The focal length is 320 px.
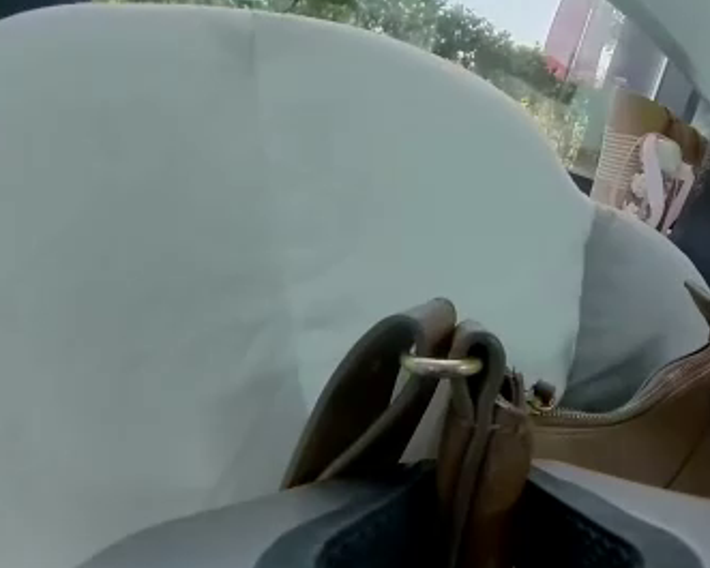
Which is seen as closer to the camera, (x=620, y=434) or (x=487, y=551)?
(x=487, y=551)

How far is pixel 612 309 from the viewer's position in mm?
179

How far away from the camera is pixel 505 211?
16.2 cm

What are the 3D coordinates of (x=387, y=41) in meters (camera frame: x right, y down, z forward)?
(0.009, -0.132, 0.158)

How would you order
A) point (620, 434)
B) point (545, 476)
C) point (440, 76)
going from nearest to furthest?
point (545, 476) → point (620, 434) → point (440, 76)

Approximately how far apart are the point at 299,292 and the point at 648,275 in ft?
0.81

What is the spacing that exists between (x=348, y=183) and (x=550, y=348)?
0.15 m

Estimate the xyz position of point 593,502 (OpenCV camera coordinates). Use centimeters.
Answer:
(5.1, 5.3, 5.2)

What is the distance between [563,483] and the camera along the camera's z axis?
0.211ft

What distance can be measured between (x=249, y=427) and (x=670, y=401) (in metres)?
0.20

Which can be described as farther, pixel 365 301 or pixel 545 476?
pixel 365 301

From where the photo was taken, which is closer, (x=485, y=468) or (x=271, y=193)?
(x=485, y=468)

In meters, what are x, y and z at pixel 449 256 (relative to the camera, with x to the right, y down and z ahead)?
(0.044, -0.014, 0.149)

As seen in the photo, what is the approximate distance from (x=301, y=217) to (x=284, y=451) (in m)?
0.09

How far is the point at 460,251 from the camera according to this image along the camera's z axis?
15.1cm

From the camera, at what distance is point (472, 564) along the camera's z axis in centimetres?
7.3

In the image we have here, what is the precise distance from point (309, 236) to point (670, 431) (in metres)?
0.20

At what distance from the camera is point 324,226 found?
0.14 metres

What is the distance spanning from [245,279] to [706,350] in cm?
23.8

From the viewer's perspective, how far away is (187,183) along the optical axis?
0.400ft

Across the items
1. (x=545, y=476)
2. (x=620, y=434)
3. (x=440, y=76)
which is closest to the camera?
(x=545, y=476)

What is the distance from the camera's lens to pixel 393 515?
0.238 ft

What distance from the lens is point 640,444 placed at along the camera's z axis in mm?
103
